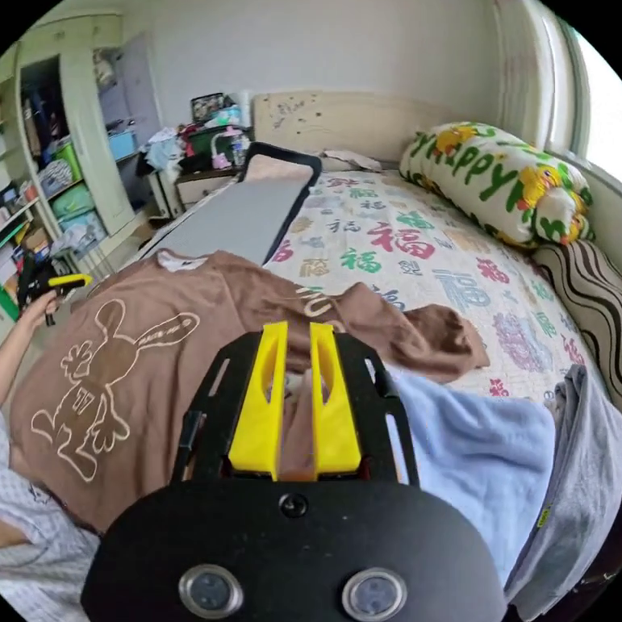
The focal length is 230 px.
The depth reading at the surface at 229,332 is 0.4 m.
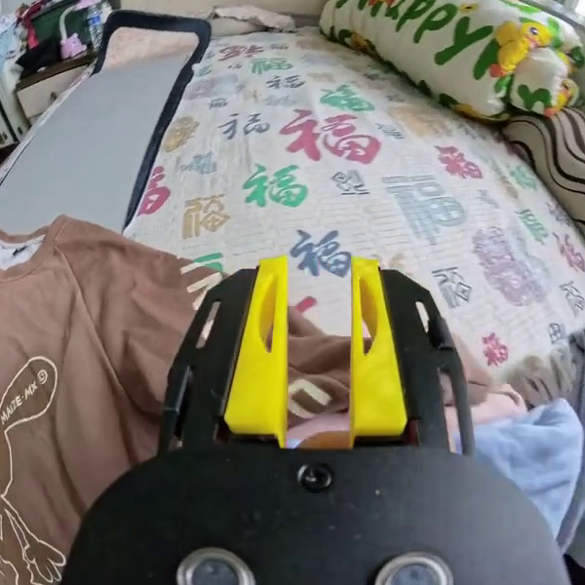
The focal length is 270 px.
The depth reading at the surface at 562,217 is 0.5 m.
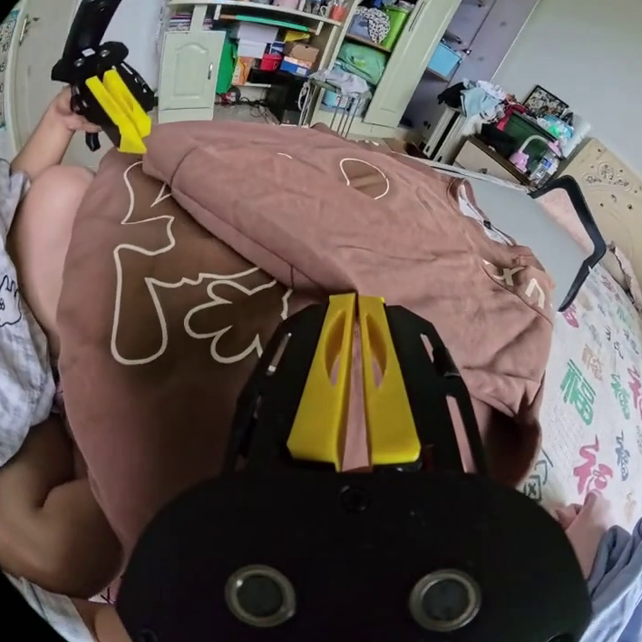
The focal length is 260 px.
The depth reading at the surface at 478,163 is 1.2 m.
